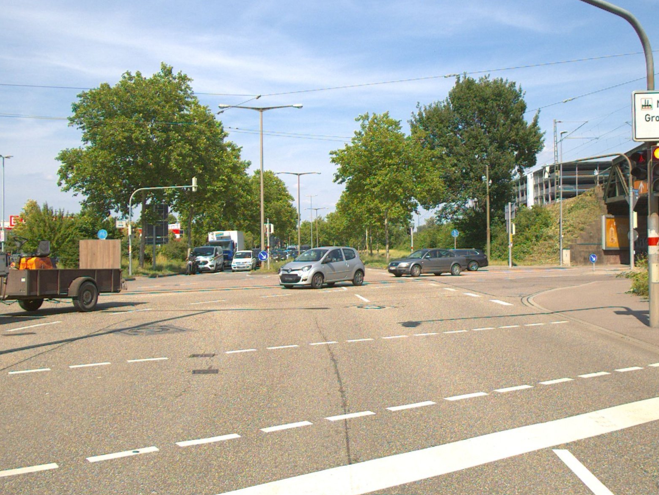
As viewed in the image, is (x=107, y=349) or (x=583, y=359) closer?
(x=583, y=359)

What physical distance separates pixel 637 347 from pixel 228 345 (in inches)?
242

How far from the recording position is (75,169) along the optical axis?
147 ft

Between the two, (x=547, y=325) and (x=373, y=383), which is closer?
(x=373, y=383)

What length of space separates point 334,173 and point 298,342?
4993 centimetres

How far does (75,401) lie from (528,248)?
2139 inches

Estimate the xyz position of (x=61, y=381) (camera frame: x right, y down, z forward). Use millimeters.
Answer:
(-2982, 1417, 7745)

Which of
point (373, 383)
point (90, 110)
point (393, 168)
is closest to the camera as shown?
point (373, 383)

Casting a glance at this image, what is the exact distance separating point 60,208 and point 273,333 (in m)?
46.0

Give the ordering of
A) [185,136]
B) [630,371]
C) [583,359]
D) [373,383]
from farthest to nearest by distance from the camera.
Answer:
[185,136] > [583,359] > [630,371] > [373,383]

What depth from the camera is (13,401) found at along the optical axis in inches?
266

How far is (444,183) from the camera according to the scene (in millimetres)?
64714

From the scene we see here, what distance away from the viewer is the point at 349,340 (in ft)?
35.6

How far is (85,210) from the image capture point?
50.1 meters

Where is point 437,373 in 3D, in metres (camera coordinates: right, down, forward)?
(1.29, 1.43, 8.13)

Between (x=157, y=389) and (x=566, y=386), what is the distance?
4.38 m

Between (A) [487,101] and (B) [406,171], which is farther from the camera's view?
(A) [487,101]

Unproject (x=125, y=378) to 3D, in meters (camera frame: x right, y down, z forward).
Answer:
(-2.34, 1.43, 7.97)

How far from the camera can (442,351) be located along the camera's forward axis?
31.8ft

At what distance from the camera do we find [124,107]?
4625cm

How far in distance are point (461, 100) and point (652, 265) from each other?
1884 inches

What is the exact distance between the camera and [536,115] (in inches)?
2653

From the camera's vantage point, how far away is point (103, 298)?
16541 mm
